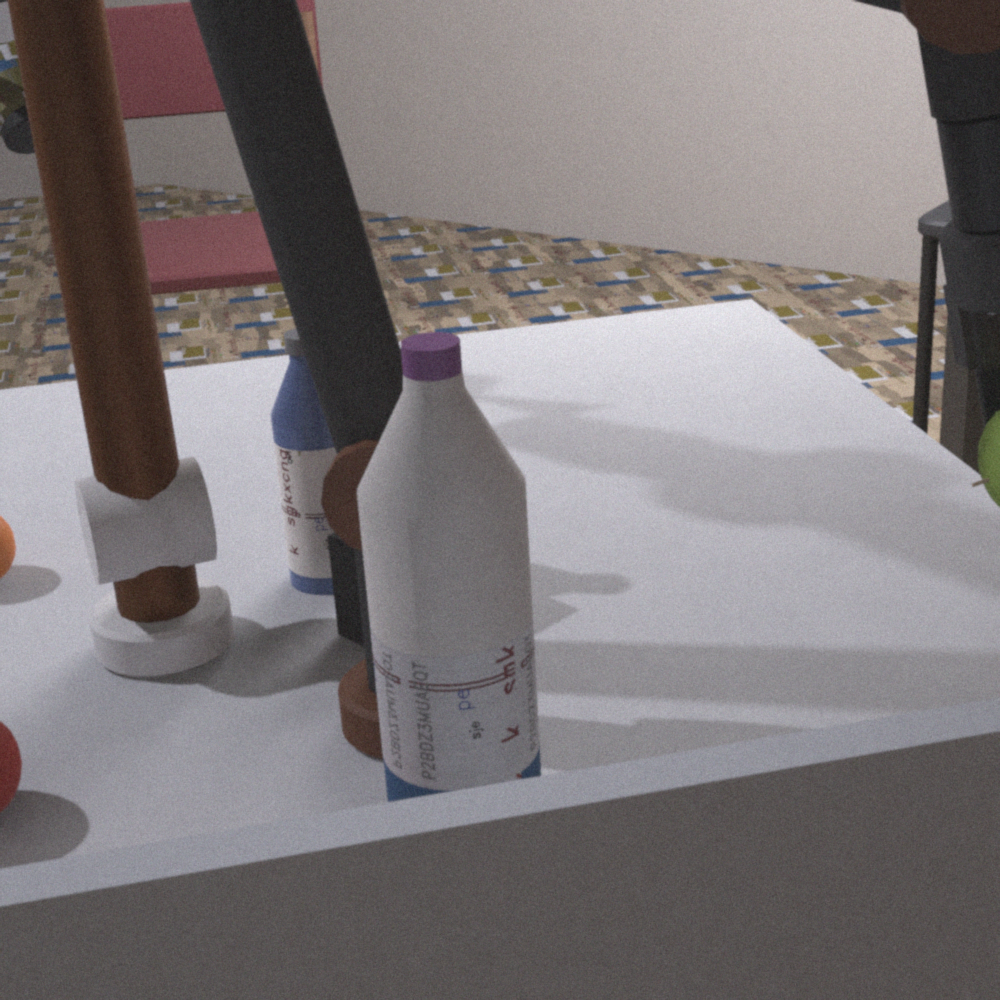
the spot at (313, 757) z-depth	102.4 centimetres
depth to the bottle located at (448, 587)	80.4 centimetres
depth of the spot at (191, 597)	114.4 centimetres
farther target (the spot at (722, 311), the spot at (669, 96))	The spot at (669, 96)
